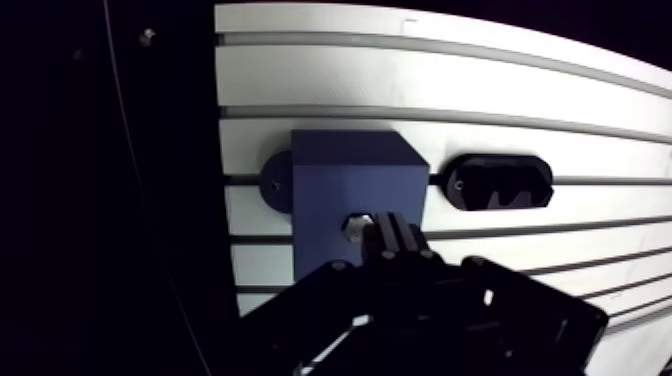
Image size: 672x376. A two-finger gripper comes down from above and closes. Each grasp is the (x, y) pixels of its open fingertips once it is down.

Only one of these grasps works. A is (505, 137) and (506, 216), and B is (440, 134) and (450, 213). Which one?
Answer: A

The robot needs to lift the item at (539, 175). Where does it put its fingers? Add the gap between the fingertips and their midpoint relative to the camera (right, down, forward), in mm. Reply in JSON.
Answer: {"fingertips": [[491, 137], [500, 213]], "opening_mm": 68, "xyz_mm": [137, -11, 279]}

